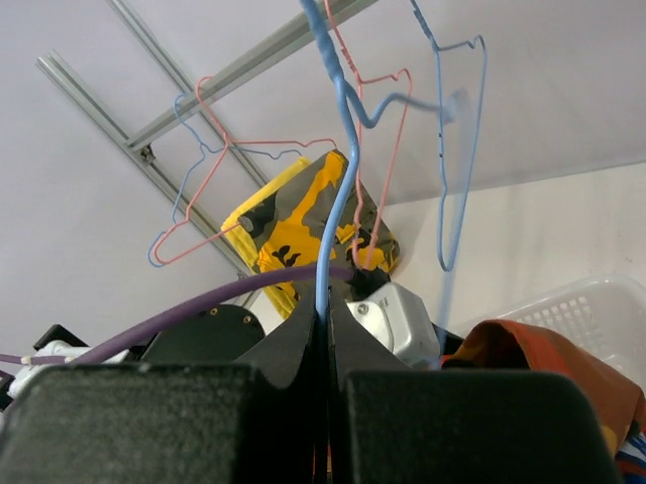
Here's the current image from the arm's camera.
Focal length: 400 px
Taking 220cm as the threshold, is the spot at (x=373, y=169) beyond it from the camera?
No.
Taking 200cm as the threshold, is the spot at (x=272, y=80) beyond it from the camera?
No.
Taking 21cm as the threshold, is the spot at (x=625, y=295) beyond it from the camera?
Yes.
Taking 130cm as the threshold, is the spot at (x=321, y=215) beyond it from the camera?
No.
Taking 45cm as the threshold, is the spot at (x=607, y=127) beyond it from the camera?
Yes.
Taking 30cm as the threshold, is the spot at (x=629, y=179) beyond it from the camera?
Yes.
